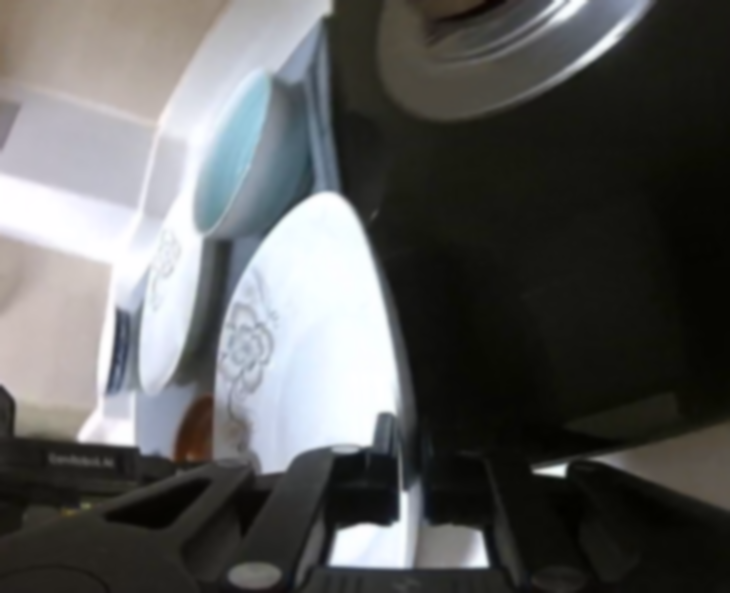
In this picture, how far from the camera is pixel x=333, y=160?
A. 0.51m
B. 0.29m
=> B.
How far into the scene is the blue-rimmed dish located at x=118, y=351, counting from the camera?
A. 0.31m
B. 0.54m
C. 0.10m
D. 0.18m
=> B.
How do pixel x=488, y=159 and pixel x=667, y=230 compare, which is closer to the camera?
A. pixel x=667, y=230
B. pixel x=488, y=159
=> A.
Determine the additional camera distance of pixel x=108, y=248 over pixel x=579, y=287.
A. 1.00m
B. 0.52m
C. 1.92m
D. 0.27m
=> B.
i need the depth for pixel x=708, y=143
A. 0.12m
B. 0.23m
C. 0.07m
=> A.
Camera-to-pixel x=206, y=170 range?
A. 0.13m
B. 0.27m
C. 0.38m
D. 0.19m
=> C.
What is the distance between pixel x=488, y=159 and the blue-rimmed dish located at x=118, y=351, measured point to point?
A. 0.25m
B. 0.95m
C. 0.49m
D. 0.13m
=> C.
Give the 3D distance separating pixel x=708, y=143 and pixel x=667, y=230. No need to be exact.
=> 0.03m
